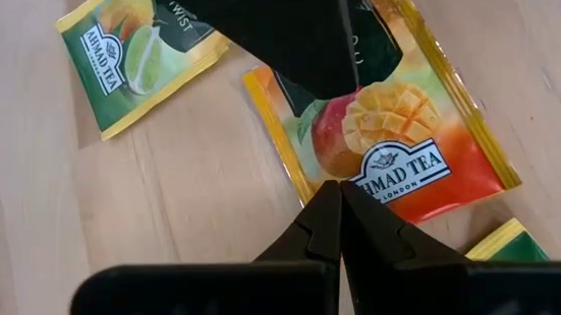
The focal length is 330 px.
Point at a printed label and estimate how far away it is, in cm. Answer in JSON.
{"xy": [393, 173], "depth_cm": 10.1}
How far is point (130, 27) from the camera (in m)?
0.13
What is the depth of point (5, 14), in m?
0.15
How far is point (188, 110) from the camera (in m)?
0.12
